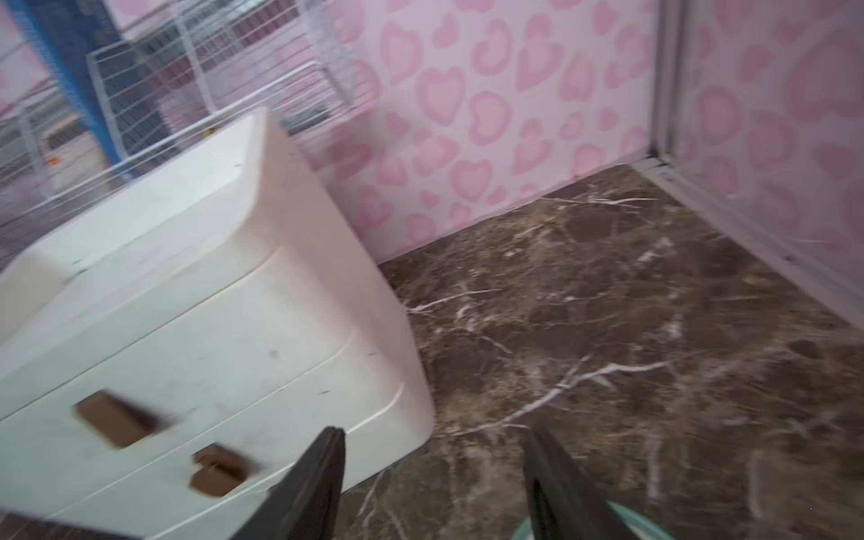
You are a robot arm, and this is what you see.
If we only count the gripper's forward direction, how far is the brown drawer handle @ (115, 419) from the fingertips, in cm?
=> 5.3 centimetres ahead.
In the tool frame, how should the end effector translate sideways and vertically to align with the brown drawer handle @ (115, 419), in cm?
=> Go 17.8 centimetres to the left and 5.8 centimetres down.
